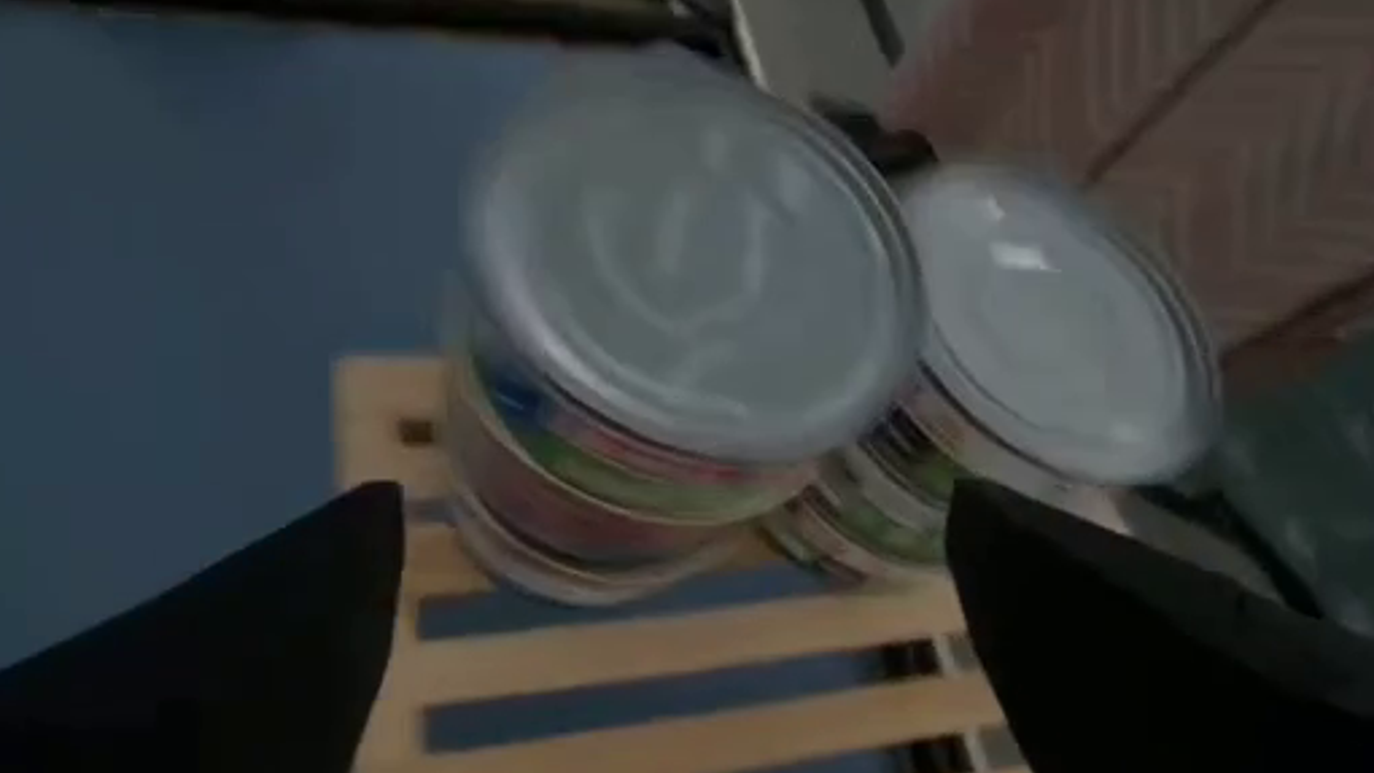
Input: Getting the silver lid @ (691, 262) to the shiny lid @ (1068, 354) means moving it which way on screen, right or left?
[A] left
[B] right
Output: B
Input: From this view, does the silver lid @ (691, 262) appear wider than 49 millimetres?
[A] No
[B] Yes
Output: B
